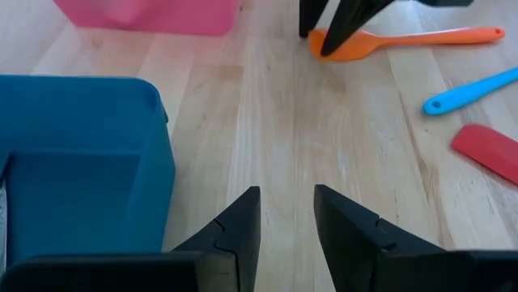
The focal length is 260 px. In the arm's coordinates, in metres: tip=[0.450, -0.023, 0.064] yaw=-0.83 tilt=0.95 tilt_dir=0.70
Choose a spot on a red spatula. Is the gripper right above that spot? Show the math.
Red spatula: pixel (479, 142)
Spot straight below the gripper: (271, 239)
Gap right in the image ~ 0.164 m
Gap up in the image ~ 0.073 m
Image right, in the arm's axes = (cos(yaw), sin(yaw)) = (cos(-0.83), sin(-0.83)) = (0.675, -0.738)
Image up, in the arm's axes = (-sin(yaw), cos(yaw)) = (0.738, 0.675)
Move = gap right * image right + gap up * image up = 0.164 * (0.675, -0.738) + 0.073 * (0.738, 0.675) = (0.165, -0.072) m
Target = tip + move = (0.450, -0.023) + (0.165, -0.072) = (0.615, -0.095) m
Length of the move = sqrt(0.165**2 + (-0.072)**2) = 0.180 m
Lined up (within 0.02 m)? 0.180 >= 0.02, so no
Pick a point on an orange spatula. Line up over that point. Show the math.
Orange spatula: pixel (362, 44)
Spot straight below the gripper: (271, 239)
Gap right in the image ~ 0.092 m
Gap up in the image ~ 0.183 m
Image right, in the arm's axes = (cos(yaw), sin(yaw)) = (cos(-0.83), sin(-0.83)) = (0.675, -0.738)
Image up, in the arm's axes = (-sin(yaw), cos(yaw)) = (0.738, 0.675)
Move = gap right * image right + gap up * image up = 0.092 * (0.675, -0.738) + 0.183 * (0.738, 0.675) = (0.197, 0.056) m
Target = tip + move = (0.450, -0.023) + (0.197, 0.056) = (0.647, 0.033) m
Length of the move = sqrt(0.197**2 + 0.056**2) = 0.205 m
Lined up to begin with (within 0.02 m)? 0.205 >= 0.02, so no
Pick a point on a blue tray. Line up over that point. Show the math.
Blue tray: pixel (89, 174)
Spot straight below the gripper: (271, 239)
Gap right in the image ~ -0.129 m
Gap up in the image ~ 0.042 m
Image right, in the arm's axes = (cos(yaw), sin(yaw)) = (cos(-0.83), sin(-0.83)) = (0.675, -0.738)
Image up, in the arm's axes = (-sin(yaw), cos(yaw)) = (0.738, 0.675)
Move = gap right * image right + gap up * image up = -0.129 * (0.675, -0.738) + 0.042 * (0.738, 0.675) = (-0.056, 0.124) m
Target = tip + move = (0.450, -0.023) + (-0.056, 0.124) = (0.394, 0.101) m
Length of the move = sqrt((-0.056)**2 + 0.124**2) = 0.136 m
Lined up to begin with (within 0.02 m)? 0.136 >= 0.02, so no
